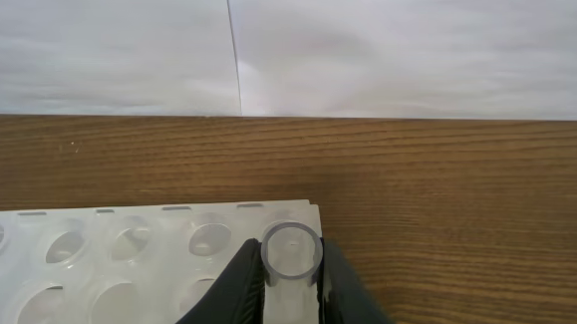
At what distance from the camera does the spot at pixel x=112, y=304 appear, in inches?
5 in
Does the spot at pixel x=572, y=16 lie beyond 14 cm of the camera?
Yes
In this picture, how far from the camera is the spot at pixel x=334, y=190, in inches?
10 in
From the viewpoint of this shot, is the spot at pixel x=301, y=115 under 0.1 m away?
No
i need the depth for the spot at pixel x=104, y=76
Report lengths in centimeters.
28 cm
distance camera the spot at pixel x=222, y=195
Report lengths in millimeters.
254 mm
